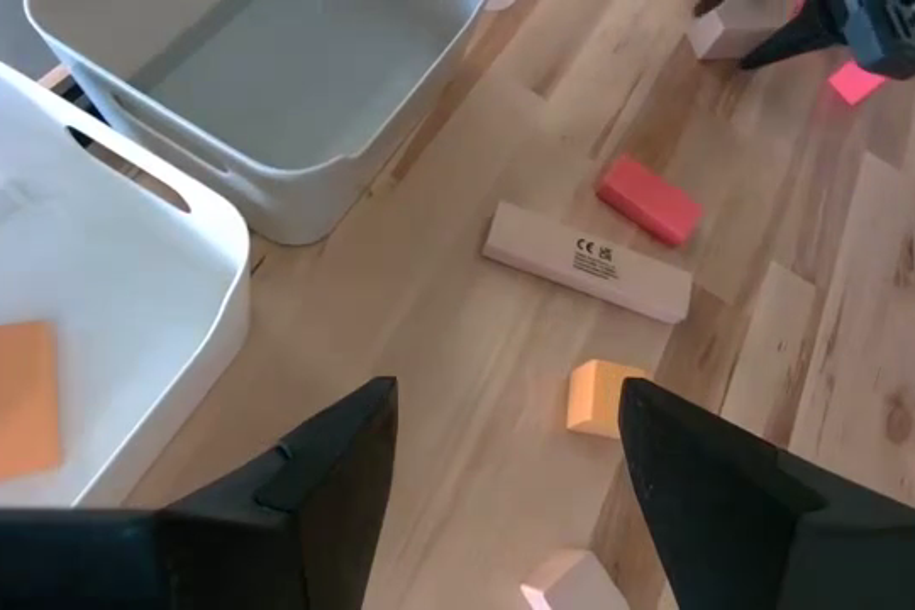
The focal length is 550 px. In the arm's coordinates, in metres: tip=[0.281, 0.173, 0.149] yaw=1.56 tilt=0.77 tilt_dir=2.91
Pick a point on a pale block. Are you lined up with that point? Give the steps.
Pale block: pixel (571, 585)
Going straight down, the gripper lands at: (420, 482)
Error right in the picture ≈ 0.061 m
Error up in the picture ≈ -0.042 m
Picture right, in the arm's axes = (cos(yaw), sin(yaw)) = (cos(1.56), sin(1.56)) = (0.011, 1.000)
Picture up, in the arm's axes = (-sin(yaw), cos(yaw)) = (-1.000, 0.011)
Move = error right × picture right + error up × picture up = 0.061 × (0.011, 1.000) + (-0.042) × (-1.000, 0.011) = (0.043, 0.061) m
Goal = tip + move = (0.281, 0.173) + (0.043, 0.061) = (0.324, 0.234) m
Length of the move = √(0.043² + 0.061²) = 0.075 m
Lined up (within 0.02 m)? 0.075 ≥ 0.02, so no
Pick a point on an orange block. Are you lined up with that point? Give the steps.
Orange block: pixel (7, 380)
Going straight down, the gripper lands at: (420, 482)
Error right in the picture ≈ -0.168 m
Error up in the picture ≈ 0.033 m
Picture right, in the arm's axes = (cos(yaw), sin(yaw)) = (cos(1.56), sin(1.56)) = (0.011, 1.000)
Picture up, in the arm's axes = (-sin(yaw), cos(yaw)) = (-1.000, 0.011)
Move = error right × picture right + error up × picture up = -0.168 × (0.011, 1.000) + 0.033 × (-1.000, 0.011) = (-0.035, -0.168) m
Goal = tip + move = (0.281, 0.173) + (-0.035, -0.168) = (0.246, 0.005) m
Length of the move = √((-0.035)² + (-0.168)²) = 0.172 m
Lined up (within 0.02 m)? 0.172 ≥ 0.02, so no
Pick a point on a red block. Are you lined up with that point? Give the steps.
Red block: pixel (636, 192)
Going straight down, the gripper lands at: (420, 482)
Error right in the picture ≈ 0.121 m
Error up in the picture ≈ 0.165 m
Picture right, in the arm's axes = (cos(yaw), sin(yaw)) = (cos(1.56), sin(1.56)) = (0.011, 1.000)
Picture up, in the arm's axes = (-sin(yaw), cos(yaw)) = (-1.000, 0.011)
Move = error right × picture right + error up × picture up = 0.121 × (0.011, 1.000) + 0.165 × (-1.000, 0.011) = (-0.164, 0.123) m
Goal = tip + move = (0.281, 0.173) + (-0.164, 0.123) = (0.117, 0.296) m
Length of the move = √((-0.164)² + 0.123²) = 0.205 m
Lined up (within 0.02 m)? 0.205 ≥ 0.02, so no
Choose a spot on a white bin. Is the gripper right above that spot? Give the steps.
White bin: pixel (273, 92)
Going straight down, the gripper lands at: (420, 482)
Error right in the picture ≈ -0.090 m
Error up in the picture ≈ 0.204 m
Picture right, in the arm's axes = (cos(yaw), sin(yaw)) = (cos(1.56), sin(1.56)) = (0.011, 1.000)
Picture up, in the arm's axes = (-sin(yaw), cos(yaw)) = (-1.000, 0.011)
Move = error right × picture right + error up × picture up = -0.090 × (0.011, 1.000) + 0.204 × (-1.000, 0.011) = (-0.205, -0.088) m
Goal = tip + move = (0.281, 0.173) + (-0.205, -0.088) = (0.076, 0.085) m
Length of the move = √((-0.205)² + (-0.088)²) = 0.223 m
Lined up (within 0.02 m)? 0.223 ≥ 0.02, so no
